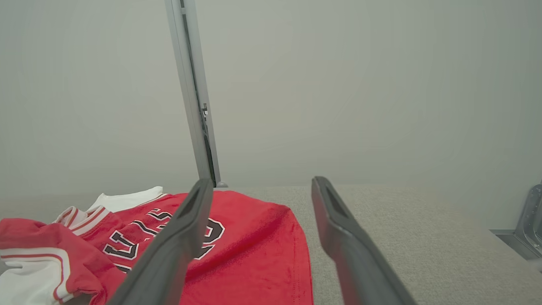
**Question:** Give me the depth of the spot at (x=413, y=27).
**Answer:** roughly 620 mm

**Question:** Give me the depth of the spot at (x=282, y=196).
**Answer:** roughly 459 mm

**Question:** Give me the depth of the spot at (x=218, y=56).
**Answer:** roughly 683 mm

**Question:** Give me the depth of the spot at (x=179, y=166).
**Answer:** roughly 795 mm

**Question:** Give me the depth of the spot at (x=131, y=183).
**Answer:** roughly 830 mm

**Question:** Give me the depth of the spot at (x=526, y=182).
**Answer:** roughly 701 mm

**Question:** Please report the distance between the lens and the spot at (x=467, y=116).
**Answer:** roughly 667 mm

